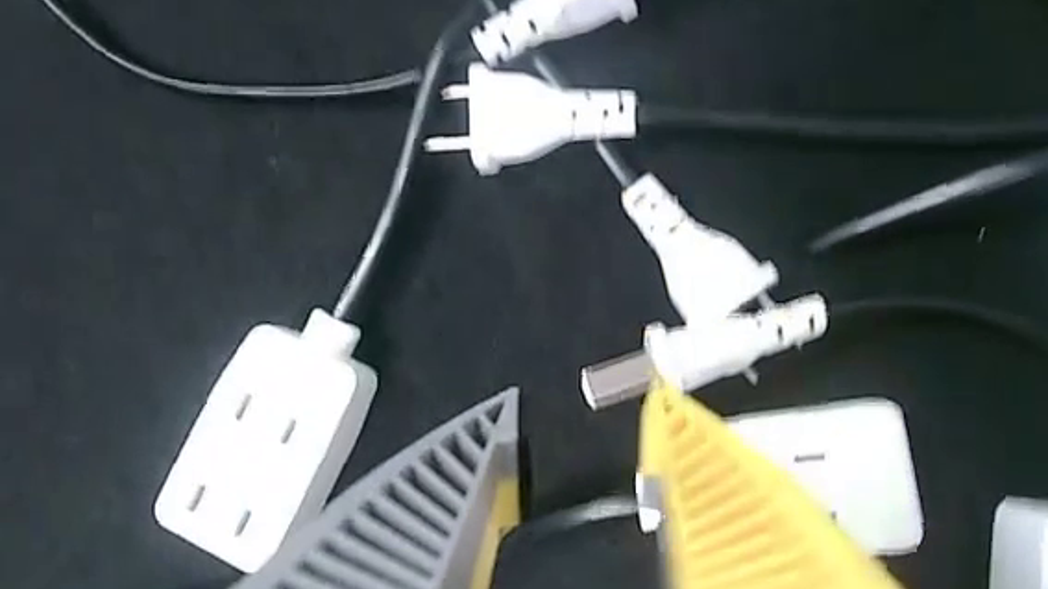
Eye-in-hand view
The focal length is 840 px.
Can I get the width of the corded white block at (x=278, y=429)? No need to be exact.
Around 3 centimetres, I'd say.
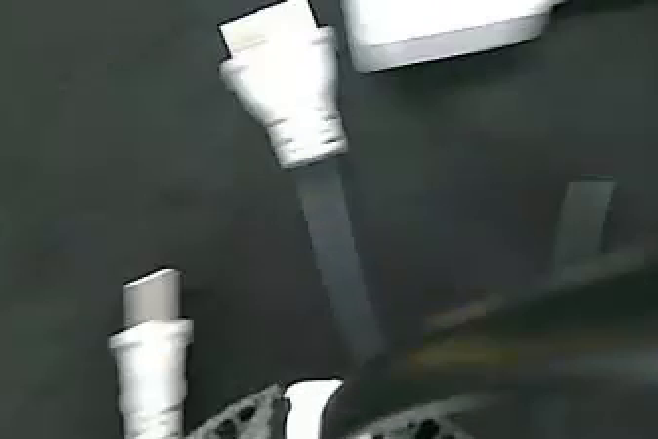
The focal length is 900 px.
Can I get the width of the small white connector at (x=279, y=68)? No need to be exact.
Around 3 centimetres, I'd say.
